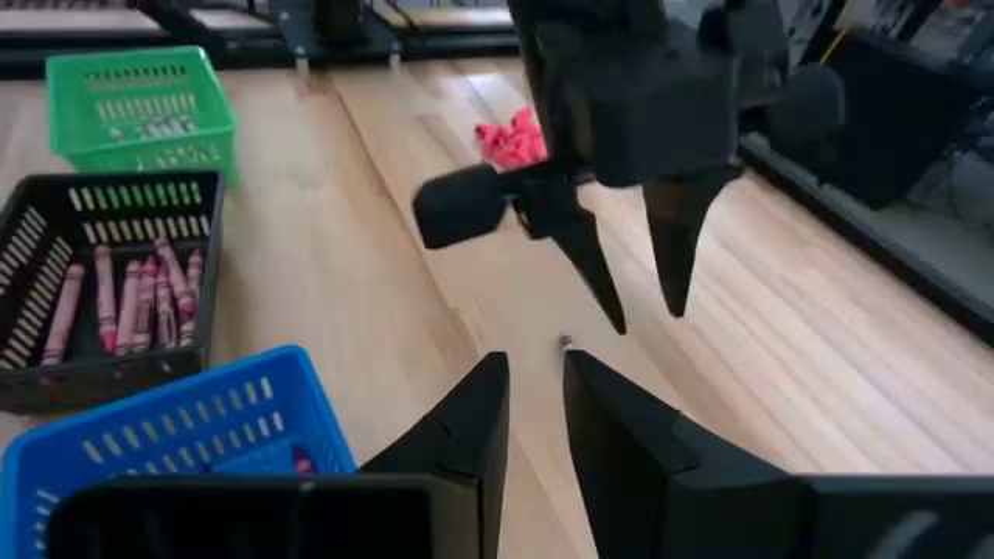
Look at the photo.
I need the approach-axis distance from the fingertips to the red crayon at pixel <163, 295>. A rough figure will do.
That'd be 19 centimeters.
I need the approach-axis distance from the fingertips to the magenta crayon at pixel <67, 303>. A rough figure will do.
That'd be 18 centimeters.
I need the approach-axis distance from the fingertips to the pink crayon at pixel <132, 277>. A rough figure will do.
That'd be 20 centimeters.
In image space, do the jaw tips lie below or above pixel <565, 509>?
In the camera image, the jaw tips are above pixel <565, 509>.
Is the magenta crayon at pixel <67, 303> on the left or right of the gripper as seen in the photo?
Left.
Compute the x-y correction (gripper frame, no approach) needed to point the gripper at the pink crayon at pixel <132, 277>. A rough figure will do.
To center the pink crayon at pixel <132, 277> on the tool axis, the gripper moves 24 centimeters to the left and 5 centimeters down.
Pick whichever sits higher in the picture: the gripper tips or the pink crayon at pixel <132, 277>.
The pink crayon at pixel <132, 277> is higher in the picture.
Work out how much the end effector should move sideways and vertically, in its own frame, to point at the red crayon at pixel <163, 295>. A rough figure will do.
Aligning the claw with the red crayon at pixel <163, 295> in the gripper frame takes 21 centimeters to the left and 6 centimeters down.
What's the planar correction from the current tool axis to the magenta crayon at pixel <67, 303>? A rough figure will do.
It's 26 centimeters to the left and 6 centimeters down in the gripper's frame.
